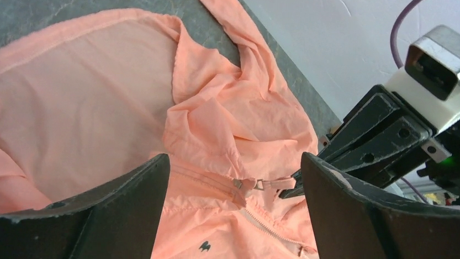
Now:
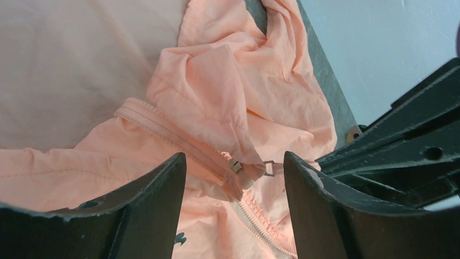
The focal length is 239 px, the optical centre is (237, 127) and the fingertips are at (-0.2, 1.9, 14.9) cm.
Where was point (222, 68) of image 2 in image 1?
[213, 116]
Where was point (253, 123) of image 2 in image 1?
[244, 144]
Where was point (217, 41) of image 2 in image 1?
[203, 87]
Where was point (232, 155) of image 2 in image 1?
[233, 177]
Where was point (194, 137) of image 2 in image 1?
[204, 170]
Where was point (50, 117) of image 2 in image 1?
[99, 178]
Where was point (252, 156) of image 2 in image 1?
[243, 177]
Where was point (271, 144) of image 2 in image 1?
[262, 157]
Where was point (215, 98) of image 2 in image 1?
[212, 139]
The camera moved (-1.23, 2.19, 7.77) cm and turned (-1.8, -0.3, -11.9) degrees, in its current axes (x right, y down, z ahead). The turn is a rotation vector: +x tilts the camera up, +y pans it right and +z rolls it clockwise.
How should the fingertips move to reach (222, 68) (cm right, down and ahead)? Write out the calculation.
Same point in image 1: (213, 116)
Lens distortion: small
With the camera's turn undone = (213, 116) rotated by (1.8, 0.3, 11.9) degrees = (218, 104)
Parallax in y = 104 - 68 = 36 px
Pixels from centre = 104 - 127 = -23 px
Depth = (focal length × move down - pixels from centre × move ahead) / parallax = (239 × 2.19 - (-23) × 7.77) / 36 = (523.41 - (-178.71)) / 36 = 702.12 / 36 = 19.5 cm
Right of the camera = (x - centre x) × depth / focal length = (222 - 237) × 19.5 / 239 = -1.2 cm
Down from the camera = (y - centre y) × depth / focal length = (68 - 127) × 19.5 / 239 = -4.8 cm
From the fingertips = (right, down, depth) - fingertips = (-1.2, -4.8, 19.5) - (-0.2, 1.9, 14.9) = (-1.0, -6.7, 4.6) cm
Between the fingers? no
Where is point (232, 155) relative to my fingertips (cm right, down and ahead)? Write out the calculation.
Same point in image 1: (233, 177)
Lens distortion: small
With the camera's turn undone = (233, 177) rotated by (1.8, 0.3, 11.9) degrees = (225, 168)
Parallax in y = 168 - 155 = 13 px
Pixels from centre = 168 - 127 = 41 px
Depth = (focal length × move down - pixels from centre × move ahead) / parallax = (239 × 2.19 - 41 × 7.77) / 13 = (523.41 - 318.57) / 13 = 204.84 / 13 = 15.8 cm
Right of the camera = (x - centre x) × depth / focal length = (232 - 237) × 15.8 / 239 = -0.3 cm
Down from the camera = (y - centre y) × depth / focal length = (155 - 127) × 15.8 / 239 = 1.9 cm
From the fingertips = (right, down, depth) - fingertips = (-0.3, 1.9, 15.8) - (-0.2, 1.9, 14.9) = (-0.1, 0.0, 0.9) cm
Between the fingers? yes
